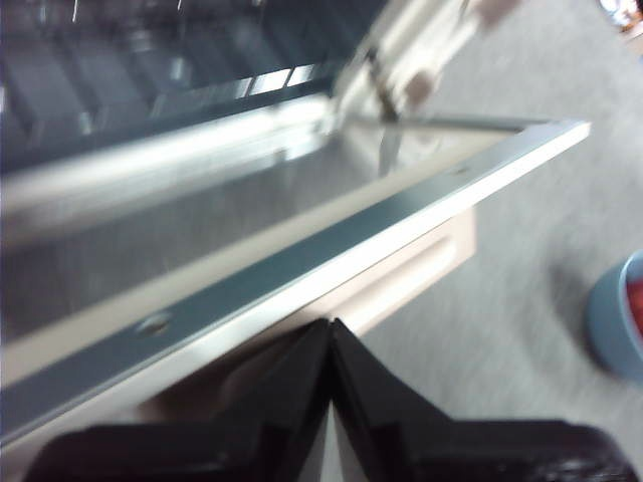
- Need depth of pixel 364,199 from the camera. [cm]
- I'd estimate 15.3 cm.
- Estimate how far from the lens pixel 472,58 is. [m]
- Its depth is about 0.484 m.
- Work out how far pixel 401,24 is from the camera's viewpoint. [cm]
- Around 25.3 cm.
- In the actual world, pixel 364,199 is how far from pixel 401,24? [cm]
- About 14.8 cm.
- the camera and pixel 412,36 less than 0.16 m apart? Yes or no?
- no
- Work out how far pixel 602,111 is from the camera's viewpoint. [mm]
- That's 555 mm.
